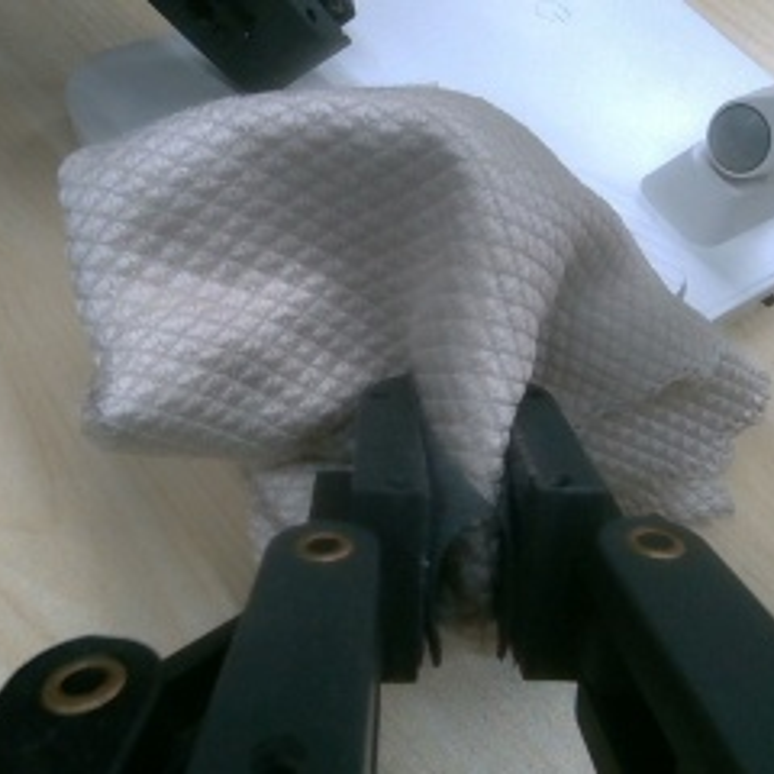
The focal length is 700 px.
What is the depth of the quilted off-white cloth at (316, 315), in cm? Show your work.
Actual size ≈ 7.6 cm
Edge pixels: (90, 329), (672, 295)
Apparent size = √((672 - 90)² + (329 - 295)²) = 583 px
Distance = focal length · actual size / apparent size = 700 · 7.6 / 583 = 9.1 cm
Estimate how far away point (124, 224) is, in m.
0.078
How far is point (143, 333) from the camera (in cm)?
8.0
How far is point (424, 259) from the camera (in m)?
0.083
